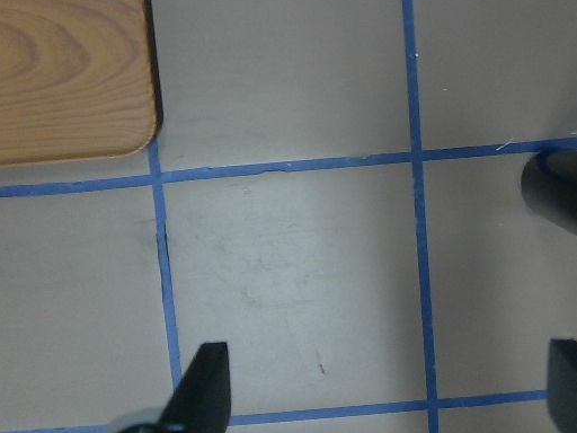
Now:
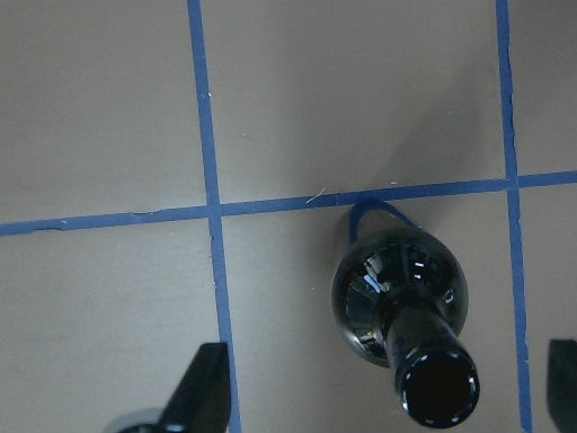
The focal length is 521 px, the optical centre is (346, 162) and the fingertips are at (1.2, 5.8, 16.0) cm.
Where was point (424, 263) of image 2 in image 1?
out of view
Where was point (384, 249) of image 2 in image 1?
out of view
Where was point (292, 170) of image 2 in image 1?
[485, 122]
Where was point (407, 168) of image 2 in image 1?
out of view
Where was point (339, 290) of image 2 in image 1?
out of view
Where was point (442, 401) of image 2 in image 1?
out of view
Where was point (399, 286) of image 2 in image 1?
out of view
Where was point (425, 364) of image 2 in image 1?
out of view
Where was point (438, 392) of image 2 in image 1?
out of view
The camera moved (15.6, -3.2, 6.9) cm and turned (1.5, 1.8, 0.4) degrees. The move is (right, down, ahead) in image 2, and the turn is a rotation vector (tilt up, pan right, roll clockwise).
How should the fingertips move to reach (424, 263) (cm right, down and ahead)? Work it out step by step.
Same point in image 1: out of view, so can't triangulate
Depth by eye ≈ 25.9 cm
Right of the camera = (x - centre x) · depth / focal length = (424 - 346) · 25.9 / 521 = 3.9 cm
Down from the camera = (y - centre y) · depth / focal length = (263 - 162) · 25.9 / 521 = 5.0 cm
From the fingertips = (right, down, depth) - fingertips = (3.9, 5.0, 25.9) - (1.2, 5.8, 16.0) = (2.7, -0.8, 9.9) cm
Between the fingers? no
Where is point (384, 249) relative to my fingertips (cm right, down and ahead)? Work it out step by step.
Same point in image 1: out of view, so can't triangulate
Depth by eye ≈ 26.6 cm
Right of the camera = (x - centre x) · depth / focal length = (384 - 346) · 26.6 / 521 = 1.9 cm
Down from the camera = (y - centre y) · depth / focal length = (249 - 162) · 26.6 / 521 = 4.4 cm
From the fingertips = (right, down, depth) - fingertips = (1.9, 4.4, 26.6) - (1.2, 5.8, 16.0) = (0.7, -1.4, 10.6) cm
Between the fingers? no
